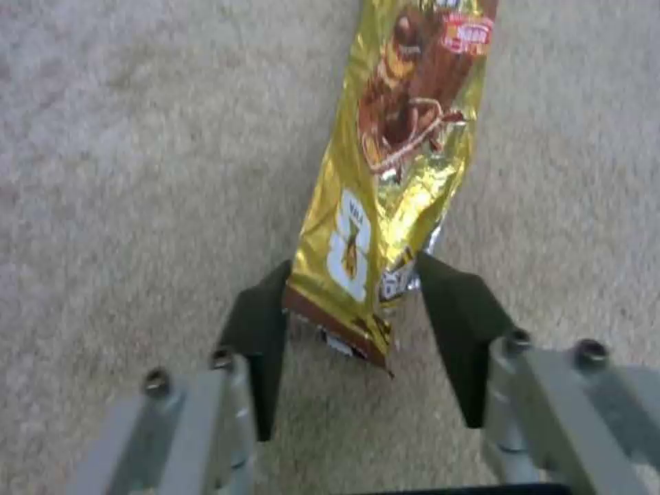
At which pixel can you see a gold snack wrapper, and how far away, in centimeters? (399, 158), 15 centimeters
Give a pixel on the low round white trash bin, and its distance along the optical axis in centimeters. no low round white trash bin in view
